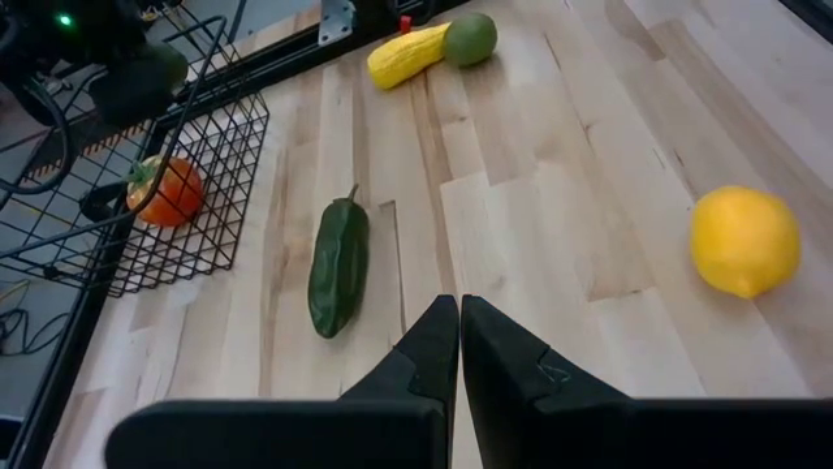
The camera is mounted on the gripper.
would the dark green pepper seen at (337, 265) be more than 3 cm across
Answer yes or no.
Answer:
Yes
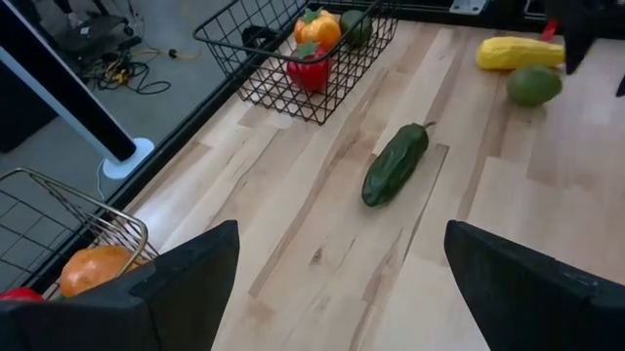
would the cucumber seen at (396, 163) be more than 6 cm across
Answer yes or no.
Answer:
No
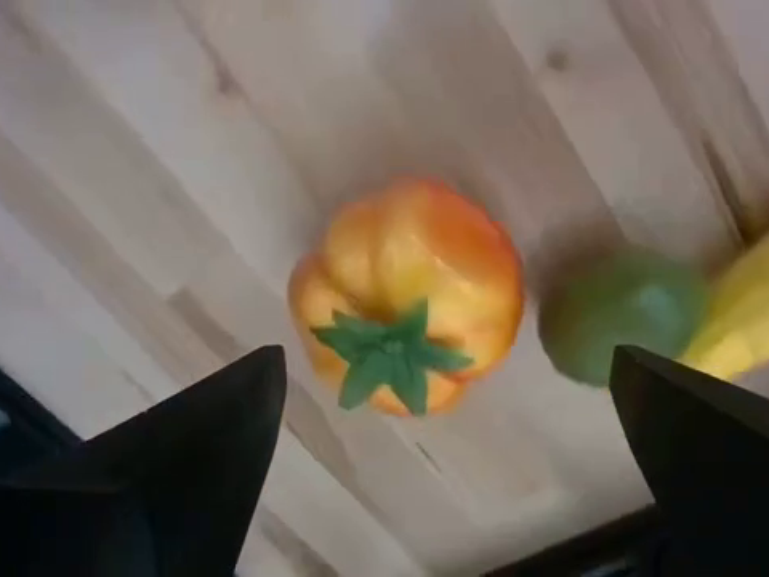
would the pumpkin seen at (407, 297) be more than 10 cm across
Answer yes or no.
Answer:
No
